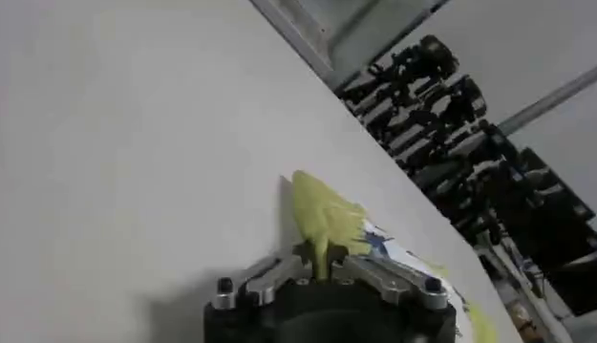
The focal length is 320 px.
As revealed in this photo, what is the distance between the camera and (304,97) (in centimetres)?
43.0

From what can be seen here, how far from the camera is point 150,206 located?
150 millimetres

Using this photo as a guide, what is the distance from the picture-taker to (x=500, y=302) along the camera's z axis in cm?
68.9

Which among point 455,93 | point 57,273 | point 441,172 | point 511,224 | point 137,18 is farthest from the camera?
point 511,224

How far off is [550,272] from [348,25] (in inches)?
66.66

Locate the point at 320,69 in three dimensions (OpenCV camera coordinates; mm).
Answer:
(68, -316, 976)

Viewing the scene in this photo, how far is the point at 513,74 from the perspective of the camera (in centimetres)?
161.5

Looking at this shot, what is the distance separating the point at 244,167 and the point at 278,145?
0.224 feet

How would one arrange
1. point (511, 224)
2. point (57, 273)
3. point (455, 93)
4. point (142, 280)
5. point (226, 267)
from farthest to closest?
point (511, 224), point (455, 93), point (226, 267), point (142, 280), point (57, 273)

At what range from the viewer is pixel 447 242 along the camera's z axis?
0.616 m

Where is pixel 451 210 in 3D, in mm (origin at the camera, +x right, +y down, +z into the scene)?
(663, 170, 1358)

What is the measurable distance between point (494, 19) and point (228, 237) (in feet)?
5.760

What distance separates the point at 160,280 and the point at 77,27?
5.98 inches

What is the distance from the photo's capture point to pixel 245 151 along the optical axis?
0.792 ft

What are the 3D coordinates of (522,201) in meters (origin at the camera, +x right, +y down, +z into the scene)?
(1.022, 0.135, 1.418)

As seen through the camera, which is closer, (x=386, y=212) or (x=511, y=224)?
(x=386, y=212)

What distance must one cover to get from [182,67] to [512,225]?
2010mm

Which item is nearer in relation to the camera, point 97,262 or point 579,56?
point 97,262

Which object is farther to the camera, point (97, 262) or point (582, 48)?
point (582, 48)

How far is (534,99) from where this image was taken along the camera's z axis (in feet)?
5.580

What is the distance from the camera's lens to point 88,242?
0.394 feet

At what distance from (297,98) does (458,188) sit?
4.125ft

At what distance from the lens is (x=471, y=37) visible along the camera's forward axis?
1502 mm
